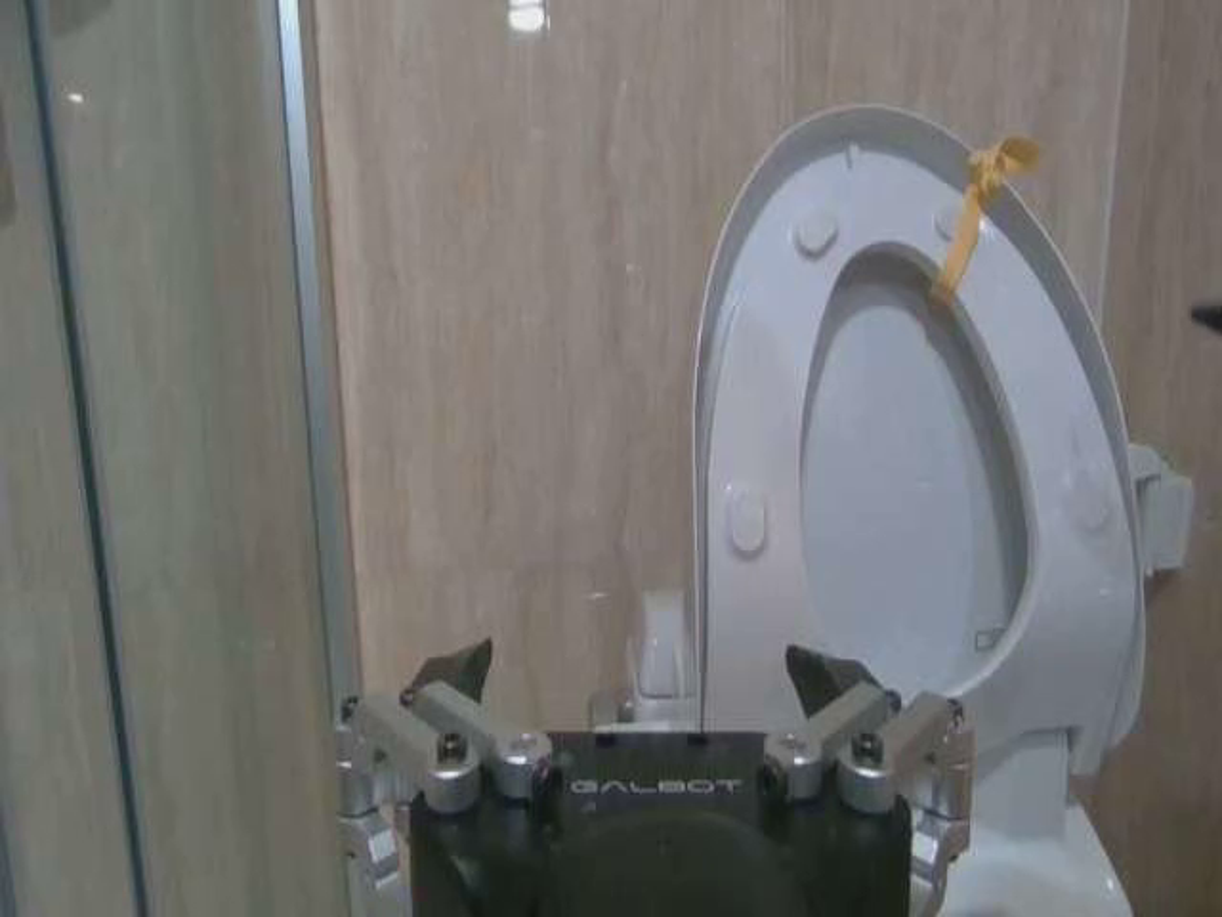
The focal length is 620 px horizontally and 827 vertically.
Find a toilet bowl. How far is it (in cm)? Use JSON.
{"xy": [919, 511], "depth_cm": 58.3}
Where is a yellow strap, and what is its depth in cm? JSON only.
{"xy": [982, 170], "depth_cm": 55.7}
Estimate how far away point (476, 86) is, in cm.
78.1
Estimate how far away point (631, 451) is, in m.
0.829
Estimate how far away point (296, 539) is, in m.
0.710
